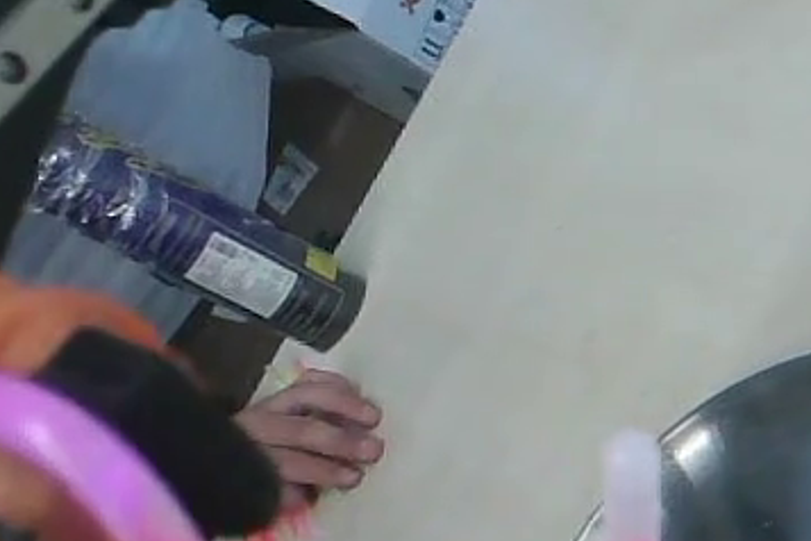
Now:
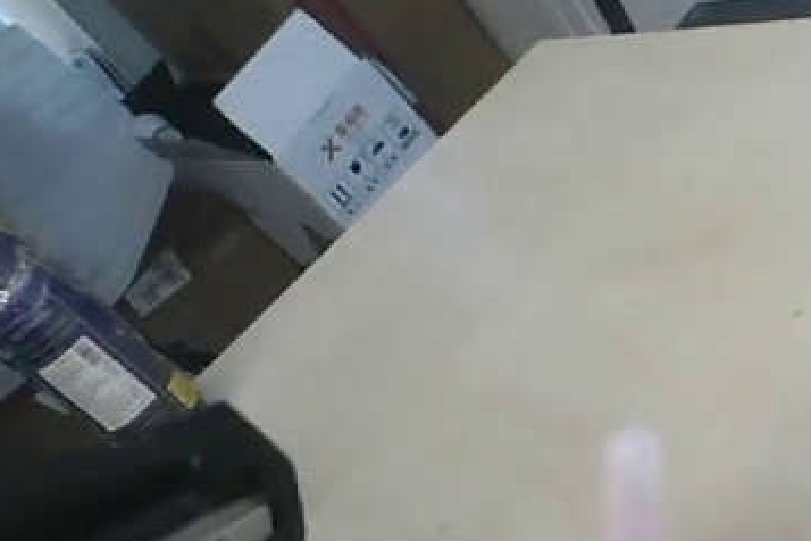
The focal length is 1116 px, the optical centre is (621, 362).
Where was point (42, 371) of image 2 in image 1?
[187, 274]
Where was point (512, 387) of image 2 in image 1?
[626, 184]
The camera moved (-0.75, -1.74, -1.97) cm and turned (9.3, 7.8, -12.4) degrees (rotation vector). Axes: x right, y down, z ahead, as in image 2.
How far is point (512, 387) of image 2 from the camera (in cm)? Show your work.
Match in image 1: (626, 184)
Lens distortion: small
Without the rotation = (626, 184) rotated by (-9.3, -7.8, 12.4) degrees = (494, 354)
Shift in y = 354 − 387 = -33 px
Pixels from centre = 354 − 362 = -8 px
Depth = (focal length × move down − pixels from centre × move ahead) ÷ shift = (1116 × (-1.74) − (-8) × (-1.97)) ÷ (-33) = (-1941.84 − 15.76) ÷ (-33) = -1957.6 ÷ (-33) = 59.3 cm
